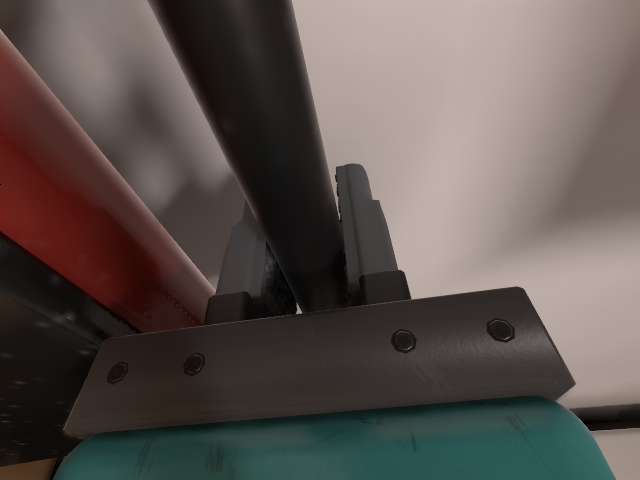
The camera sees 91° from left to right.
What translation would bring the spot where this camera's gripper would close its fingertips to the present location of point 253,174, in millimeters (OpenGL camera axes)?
(-11, 1, 66)

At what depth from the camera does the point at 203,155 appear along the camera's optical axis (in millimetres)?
233

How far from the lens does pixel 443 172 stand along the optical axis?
250 mm

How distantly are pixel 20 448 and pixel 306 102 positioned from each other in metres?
0.23

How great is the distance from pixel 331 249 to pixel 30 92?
0.263 feet

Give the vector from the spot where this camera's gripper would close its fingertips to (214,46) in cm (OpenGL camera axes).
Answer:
(-1.3, 1.6, 8.4)

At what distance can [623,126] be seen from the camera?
0.23 meters

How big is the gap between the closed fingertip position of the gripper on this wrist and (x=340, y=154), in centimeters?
11.8

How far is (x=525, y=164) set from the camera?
0.25 metres

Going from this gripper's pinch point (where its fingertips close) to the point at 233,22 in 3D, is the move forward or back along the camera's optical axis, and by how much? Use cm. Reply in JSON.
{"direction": "back", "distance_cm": 8.5}

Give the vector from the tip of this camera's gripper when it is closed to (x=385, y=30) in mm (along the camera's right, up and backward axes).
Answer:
(39, 104, -46)

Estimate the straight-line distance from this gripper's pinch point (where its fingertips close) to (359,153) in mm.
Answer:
121

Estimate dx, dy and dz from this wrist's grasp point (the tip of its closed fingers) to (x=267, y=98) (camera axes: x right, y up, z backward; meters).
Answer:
(-0.007, 0.011, 0.077)

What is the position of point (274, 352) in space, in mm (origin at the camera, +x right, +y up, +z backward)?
(-9, -23, -64)

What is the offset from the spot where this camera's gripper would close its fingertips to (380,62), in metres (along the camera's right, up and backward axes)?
(0.038, 0.093, -0.058)

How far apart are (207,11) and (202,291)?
11.0cm

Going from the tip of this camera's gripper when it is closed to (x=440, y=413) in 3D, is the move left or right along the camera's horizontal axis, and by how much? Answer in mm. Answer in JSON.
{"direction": "right", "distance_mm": 22}

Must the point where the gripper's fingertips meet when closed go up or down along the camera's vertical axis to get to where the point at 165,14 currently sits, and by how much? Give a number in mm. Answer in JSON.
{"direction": "up", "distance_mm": 20}

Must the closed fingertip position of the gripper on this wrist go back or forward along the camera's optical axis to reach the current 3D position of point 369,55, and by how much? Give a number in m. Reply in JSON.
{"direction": "forward", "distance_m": 0.055}

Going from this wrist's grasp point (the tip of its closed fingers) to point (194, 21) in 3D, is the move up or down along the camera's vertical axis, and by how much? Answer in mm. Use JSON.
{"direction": "up", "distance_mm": 18}
